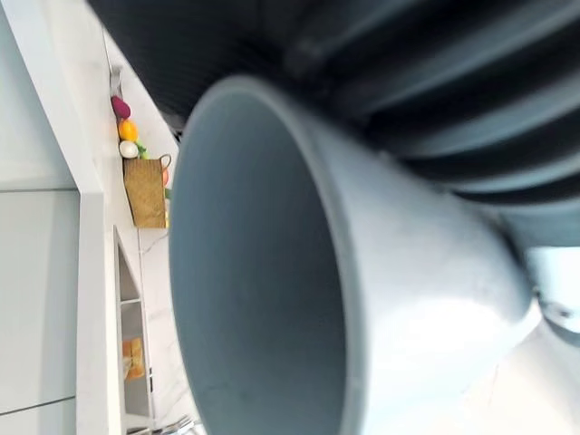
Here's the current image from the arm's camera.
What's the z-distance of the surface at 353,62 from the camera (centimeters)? 5.9
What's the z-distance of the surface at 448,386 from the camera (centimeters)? 6.3
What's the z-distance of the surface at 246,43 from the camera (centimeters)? 6.6
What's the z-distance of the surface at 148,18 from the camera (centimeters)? 6.7
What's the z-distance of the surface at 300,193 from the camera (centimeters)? 10.3
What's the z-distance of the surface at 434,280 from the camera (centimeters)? 5.8
